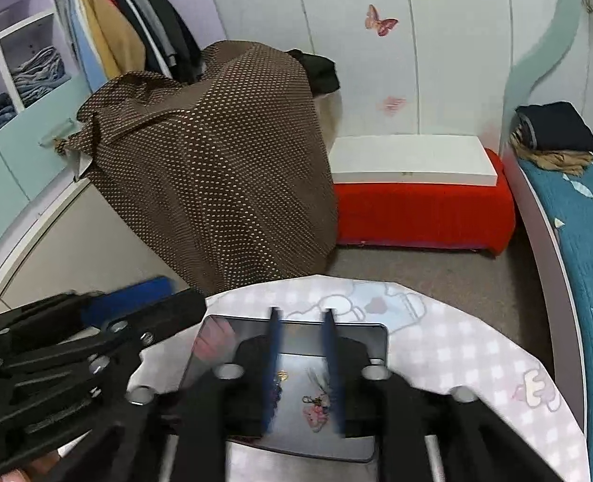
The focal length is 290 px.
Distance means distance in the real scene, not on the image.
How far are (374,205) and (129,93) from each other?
3.015 feet

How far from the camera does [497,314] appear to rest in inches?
33.63

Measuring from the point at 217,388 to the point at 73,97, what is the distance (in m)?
0.989

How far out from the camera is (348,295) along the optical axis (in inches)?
11.27

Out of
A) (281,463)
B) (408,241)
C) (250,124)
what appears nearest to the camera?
(281,463)

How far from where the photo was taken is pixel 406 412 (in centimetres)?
5.6

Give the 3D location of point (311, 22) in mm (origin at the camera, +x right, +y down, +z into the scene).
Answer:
(55, -833, 884)

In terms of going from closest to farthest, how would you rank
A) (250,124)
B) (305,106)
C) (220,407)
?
(220,407), (250,124), (305,106)

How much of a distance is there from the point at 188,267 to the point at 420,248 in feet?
2.987

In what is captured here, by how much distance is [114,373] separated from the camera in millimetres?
75

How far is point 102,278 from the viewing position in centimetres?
72.5

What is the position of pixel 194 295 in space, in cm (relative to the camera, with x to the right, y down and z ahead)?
(-5.1, 2.7, 13.8)

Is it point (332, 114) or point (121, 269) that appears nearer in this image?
point (121, 269)

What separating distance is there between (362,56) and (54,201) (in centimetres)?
117.2

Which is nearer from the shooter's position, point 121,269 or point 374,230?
point 121,269

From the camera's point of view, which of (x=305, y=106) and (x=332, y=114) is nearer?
(x=305, y=106)

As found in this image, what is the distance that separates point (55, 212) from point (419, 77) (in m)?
1.289

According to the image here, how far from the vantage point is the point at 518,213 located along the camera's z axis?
0.876 m

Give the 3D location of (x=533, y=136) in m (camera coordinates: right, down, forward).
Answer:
(0.776, -0.348, 0.675)

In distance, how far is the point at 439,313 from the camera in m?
0.243

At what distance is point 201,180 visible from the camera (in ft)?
1.812

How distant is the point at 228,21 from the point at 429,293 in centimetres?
134.8

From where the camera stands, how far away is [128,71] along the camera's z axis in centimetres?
69.5
